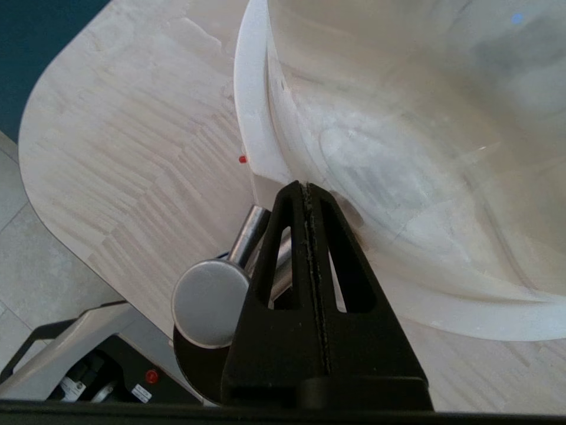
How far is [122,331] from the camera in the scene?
880mm

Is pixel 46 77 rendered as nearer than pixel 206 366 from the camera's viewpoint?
No

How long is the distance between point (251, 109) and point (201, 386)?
157 mm

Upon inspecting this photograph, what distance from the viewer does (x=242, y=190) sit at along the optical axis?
39.2 cm

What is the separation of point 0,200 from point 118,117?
1.14 m

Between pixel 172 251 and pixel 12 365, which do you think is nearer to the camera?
pixel 172 251

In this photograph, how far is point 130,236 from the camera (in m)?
0.40

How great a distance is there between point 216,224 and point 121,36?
263 mm

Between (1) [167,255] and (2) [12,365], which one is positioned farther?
(2) [12,365]

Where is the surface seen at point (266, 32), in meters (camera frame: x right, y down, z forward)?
(-0.007, -0.075, 0.158)

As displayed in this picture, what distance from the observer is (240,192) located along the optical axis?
1.285ft

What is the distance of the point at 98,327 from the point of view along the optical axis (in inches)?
34.60

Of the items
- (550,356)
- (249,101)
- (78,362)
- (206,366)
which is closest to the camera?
(249,101)

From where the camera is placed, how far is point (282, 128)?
15.2 centimetres

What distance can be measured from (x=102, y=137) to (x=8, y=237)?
1092 millimetres

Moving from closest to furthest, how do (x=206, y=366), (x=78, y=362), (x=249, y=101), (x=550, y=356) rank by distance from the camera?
(x=249, y=101), (x=206, y=366), (x=550, y=356), (x=78, y=362)

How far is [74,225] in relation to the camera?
0.40 metres

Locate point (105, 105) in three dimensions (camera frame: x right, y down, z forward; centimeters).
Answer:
(-20.6, -12.4, 42.6)

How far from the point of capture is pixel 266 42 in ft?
0.52

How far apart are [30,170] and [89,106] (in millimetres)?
99

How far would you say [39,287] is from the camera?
1.18 metres

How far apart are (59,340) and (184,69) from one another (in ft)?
2.58

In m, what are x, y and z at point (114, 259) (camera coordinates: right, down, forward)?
(-0.180, 0.050, 0.394)
